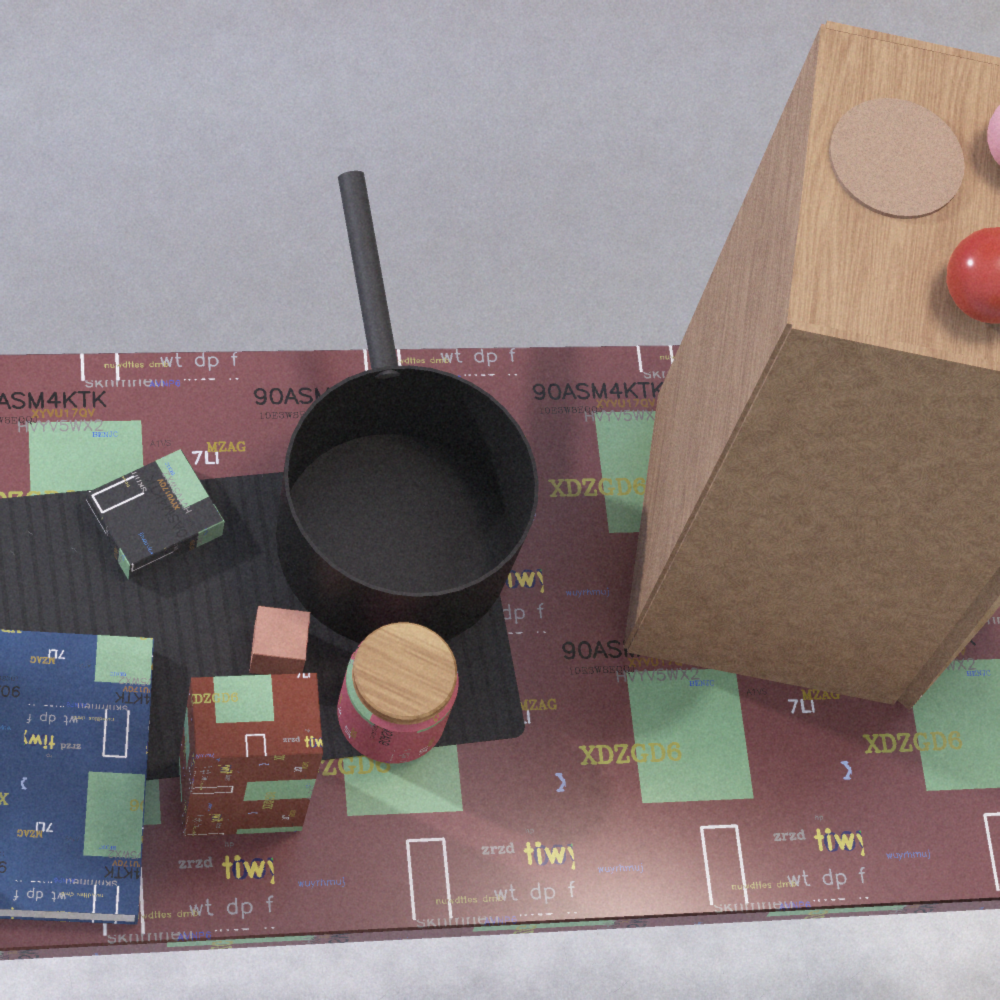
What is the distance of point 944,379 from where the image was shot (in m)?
1.838

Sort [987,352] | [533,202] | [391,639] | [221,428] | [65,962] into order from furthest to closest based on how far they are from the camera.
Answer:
[65,962] → [533,202] → [221,428] → [391,639] → [987,352]

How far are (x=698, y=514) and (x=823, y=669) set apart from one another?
0.893 feet

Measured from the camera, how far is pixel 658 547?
2209 millimetres

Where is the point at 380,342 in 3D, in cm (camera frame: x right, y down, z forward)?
(-9.5, -12.5, 225.0)

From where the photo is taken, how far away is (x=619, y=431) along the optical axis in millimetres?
2385

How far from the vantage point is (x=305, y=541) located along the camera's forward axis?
85.62 inches

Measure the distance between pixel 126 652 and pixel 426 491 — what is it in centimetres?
29.0

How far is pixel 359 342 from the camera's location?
2941 mm

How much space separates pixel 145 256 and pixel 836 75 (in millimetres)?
1014

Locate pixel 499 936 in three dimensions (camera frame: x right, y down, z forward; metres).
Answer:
(-0.001, 0.467, 3.031)

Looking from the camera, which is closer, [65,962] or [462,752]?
[462,752]

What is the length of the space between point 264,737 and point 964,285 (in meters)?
0.604

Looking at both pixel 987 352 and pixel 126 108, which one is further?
pixel 126 108

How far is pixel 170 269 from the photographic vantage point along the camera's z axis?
276.5 cm

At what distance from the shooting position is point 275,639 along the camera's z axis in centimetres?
221.2

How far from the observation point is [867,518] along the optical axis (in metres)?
2.028

